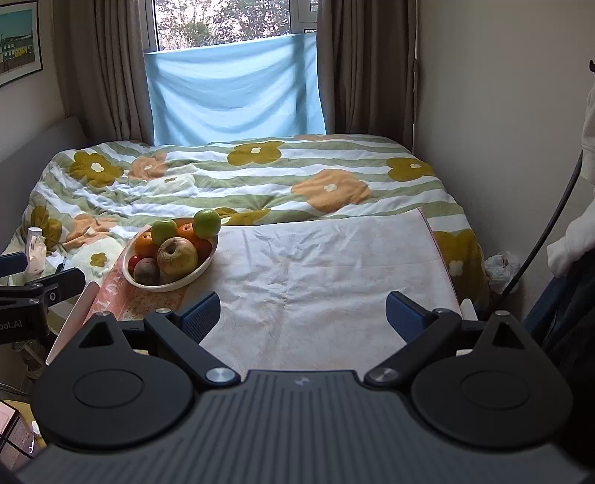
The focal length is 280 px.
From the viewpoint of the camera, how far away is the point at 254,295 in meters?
0.430

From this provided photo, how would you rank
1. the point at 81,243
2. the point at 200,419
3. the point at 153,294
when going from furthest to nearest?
the point at 81,243 > the point at 153,294 > the point at 200,419

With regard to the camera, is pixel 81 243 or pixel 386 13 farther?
pixel 386 13

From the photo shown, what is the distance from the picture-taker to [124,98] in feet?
4.300

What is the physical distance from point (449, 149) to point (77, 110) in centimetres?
220.1

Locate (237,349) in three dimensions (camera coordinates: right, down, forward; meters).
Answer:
(-0.088, 0.167, 0.357)

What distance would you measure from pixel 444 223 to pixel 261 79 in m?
1.335

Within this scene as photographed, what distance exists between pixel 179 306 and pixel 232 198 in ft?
2.135

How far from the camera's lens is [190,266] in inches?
16.99

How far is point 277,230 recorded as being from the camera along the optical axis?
0.558m

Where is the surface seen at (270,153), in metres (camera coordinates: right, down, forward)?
(-0.139, -0.354, 1.252)

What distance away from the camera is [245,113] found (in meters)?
1.614

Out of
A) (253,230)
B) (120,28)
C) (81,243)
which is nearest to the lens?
(253,230)

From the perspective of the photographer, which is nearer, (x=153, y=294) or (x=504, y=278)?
(x=153, y=294)

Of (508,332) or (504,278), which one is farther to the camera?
(504,278)

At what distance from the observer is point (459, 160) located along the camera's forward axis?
1061mm

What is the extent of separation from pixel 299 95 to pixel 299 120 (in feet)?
0.545

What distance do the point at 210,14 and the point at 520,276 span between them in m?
1.931

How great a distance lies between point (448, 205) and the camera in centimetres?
84.4

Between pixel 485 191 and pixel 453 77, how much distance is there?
53.8cm

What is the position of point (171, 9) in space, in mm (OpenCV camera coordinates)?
(-802, -1366, 1163)

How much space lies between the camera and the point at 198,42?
1331 mm

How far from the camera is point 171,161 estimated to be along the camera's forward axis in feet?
4.128
